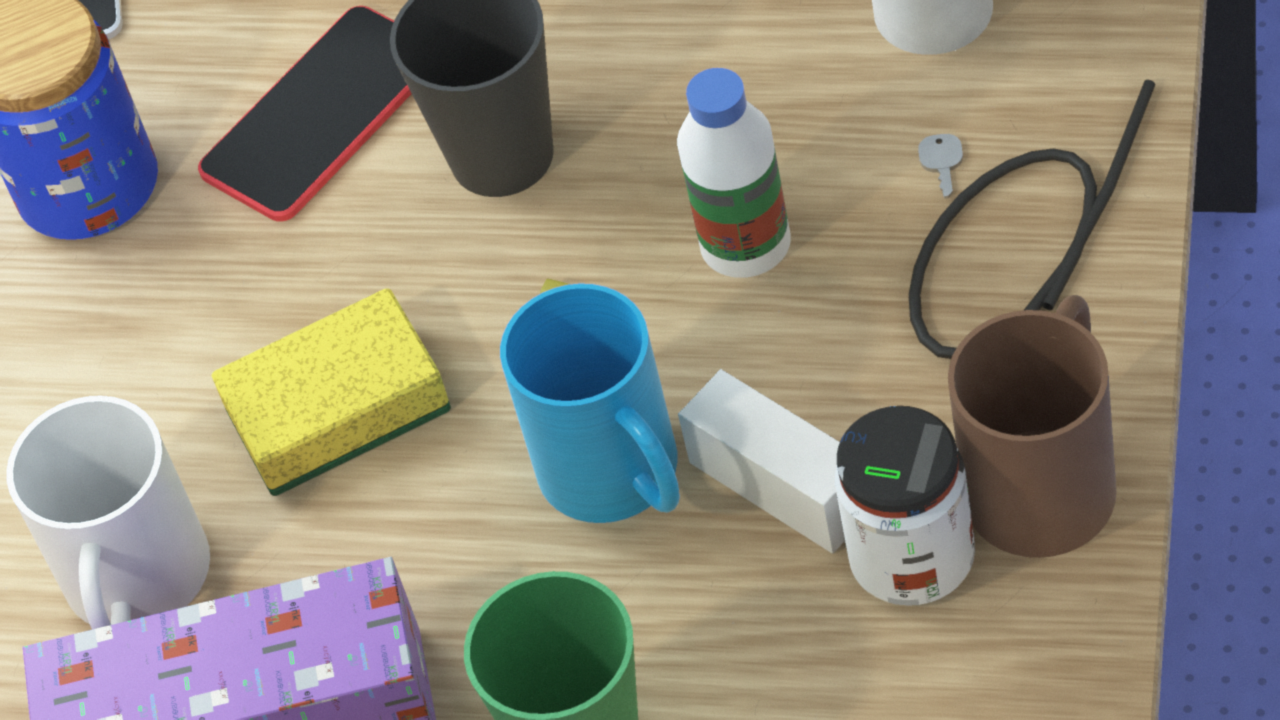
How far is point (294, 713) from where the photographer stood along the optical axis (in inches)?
67.89

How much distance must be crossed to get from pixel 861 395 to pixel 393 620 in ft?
0.952

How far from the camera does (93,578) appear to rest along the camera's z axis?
176.5cm

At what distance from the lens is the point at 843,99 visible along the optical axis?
198.4 centimetres

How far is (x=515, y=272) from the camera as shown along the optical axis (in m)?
1.946

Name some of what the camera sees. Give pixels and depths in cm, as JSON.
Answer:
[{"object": "jar", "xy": [904, 505], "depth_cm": 170.9}, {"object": "mug", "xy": [1031, 397], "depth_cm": 180.7}]

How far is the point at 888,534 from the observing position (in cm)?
172.7

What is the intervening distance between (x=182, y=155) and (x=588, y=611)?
0.463m

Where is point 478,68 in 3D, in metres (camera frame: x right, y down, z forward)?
(-0.090, -0.163, 1.981)

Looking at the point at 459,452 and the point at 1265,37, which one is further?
the point at 1265,37

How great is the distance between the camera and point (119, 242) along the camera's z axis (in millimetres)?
2000

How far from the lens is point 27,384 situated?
6.401 feet

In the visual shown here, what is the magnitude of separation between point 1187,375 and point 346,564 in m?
0.981

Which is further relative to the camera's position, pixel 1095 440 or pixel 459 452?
pixel 459 452

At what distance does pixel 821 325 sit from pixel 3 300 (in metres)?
0.465

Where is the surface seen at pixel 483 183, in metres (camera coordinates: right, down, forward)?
(-0.087, -0.098, 1.968)

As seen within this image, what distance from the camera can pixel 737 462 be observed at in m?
1.810

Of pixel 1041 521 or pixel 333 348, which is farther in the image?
pixel 333 348
